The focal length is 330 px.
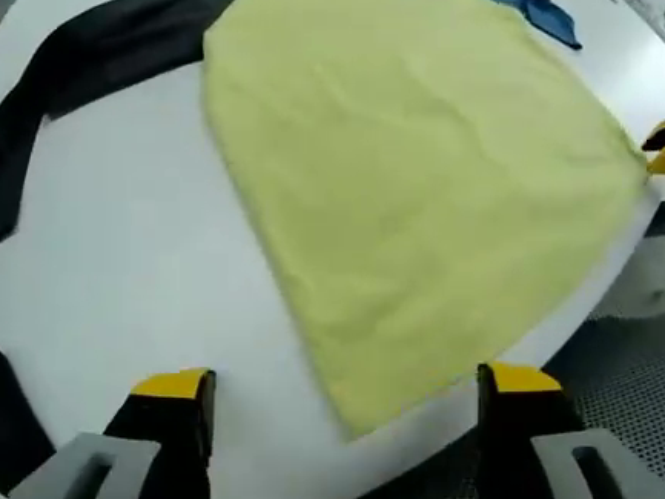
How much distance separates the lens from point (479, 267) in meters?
0.156

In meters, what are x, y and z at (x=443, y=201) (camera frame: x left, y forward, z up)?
(-0.059, 0.166, 0.025)

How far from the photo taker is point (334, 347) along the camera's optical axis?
136 mm

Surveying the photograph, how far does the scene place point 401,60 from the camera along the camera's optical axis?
0.201 m

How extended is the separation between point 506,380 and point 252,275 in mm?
112

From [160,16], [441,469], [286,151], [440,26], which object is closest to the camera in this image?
[441,469]

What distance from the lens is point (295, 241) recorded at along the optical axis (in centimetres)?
15.1

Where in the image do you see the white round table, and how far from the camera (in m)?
(126, 272), 0.137 m

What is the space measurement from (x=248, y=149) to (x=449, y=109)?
0.429 ft

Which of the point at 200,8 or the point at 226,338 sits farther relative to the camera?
the point at 200,8

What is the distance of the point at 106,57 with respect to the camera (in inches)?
6.70

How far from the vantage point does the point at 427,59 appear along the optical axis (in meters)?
0.206

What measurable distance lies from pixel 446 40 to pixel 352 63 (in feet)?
0.326

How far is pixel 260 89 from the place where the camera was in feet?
0.583

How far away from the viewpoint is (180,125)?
0.546ft

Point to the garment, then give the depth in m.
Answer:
[412, 148], 0.175 m

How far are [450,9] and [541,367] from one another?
0.319 m

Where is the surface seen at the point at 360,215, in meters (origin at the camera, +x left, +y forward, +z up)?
(-0.013, 0.158, 0.016)

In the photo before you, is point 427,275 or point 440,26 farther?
point 440,26
